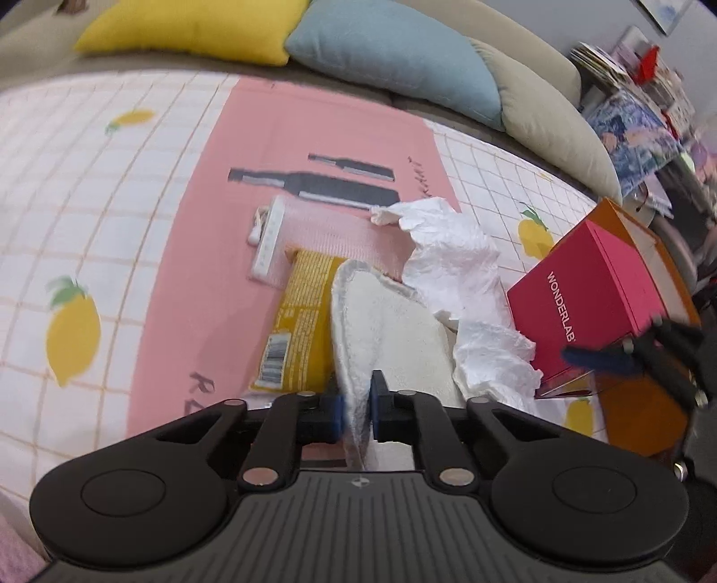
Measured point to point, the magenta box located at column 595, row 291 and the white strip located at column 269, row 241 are 26 cm apart.
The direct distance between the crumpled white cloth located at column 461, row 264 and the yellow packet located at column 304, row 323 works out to 16 cm.
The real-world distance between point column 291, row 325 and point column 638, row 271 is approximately 31 cm.
